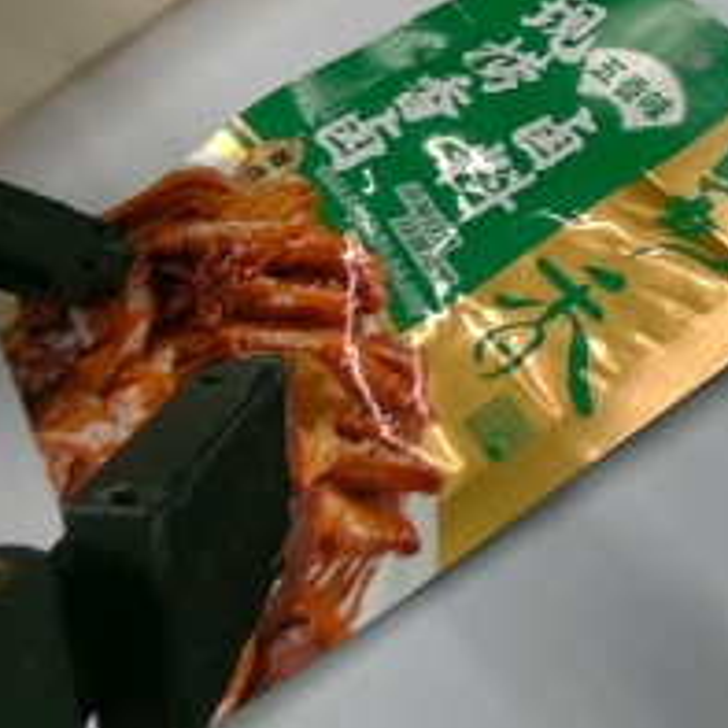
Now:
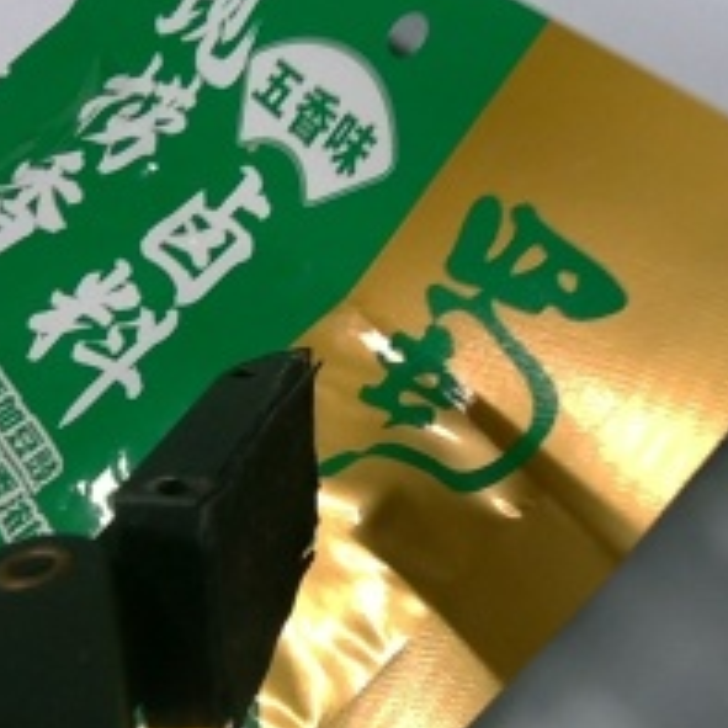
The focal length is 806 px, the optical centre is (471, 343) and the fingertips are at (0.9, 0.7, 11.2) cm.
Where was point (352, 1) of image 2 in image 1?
[663, 36]
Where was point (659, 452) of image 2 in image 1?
out of view
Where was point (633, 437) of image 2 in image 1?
out of view
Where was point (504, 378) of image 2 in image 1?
out of view
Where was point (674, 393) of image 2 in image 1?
out of view
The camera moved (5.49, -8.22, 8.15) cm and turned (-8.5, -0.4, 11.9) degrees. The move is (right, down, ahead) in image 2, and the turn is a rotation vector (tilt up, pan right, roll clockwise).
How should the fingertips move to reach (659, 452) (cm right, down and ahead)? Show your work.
Match in image 1: out of view, so can't triangulate
Depth by eye ~ 11.2 cm
Right of the camera = (x - centre x) * depth / focal length = (659 - 471) * 11.2 / 806 = 2.6 cm
Down from the camera = (y - centre y) * depth / focal length = (452 - 343) * 11.2 / 806 = 1.5 cm
From the fingertips = (right, down, depth) - fingertips = (2.6, 1.5, 11.2) - (0.9, 0.7, 11.2) = (1.7, 0.8, 0.0) cm
Between the fingers? yes
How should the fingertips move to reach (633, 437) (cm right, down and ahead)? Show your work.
Match in image 1: out of view, so can't triangulate
Depth by eye ~ 11.4 cm
Right of the camera = (x - centre x) * depth / focal length = (633 - 471) * 11.4 / 806 = 2.3 cm
Down from the camera = (y - centre y) * depth / focal length = (437 - 343) * 11.4 / 806 = 1.3 cm
From the fingertips = (right, down, depth) - fingertips = (2.3, 1.3, 11.4) - (0.9, 0.7, 11.2) = (1.4, 0.6, 0.2) cm
Between the fingers? yes
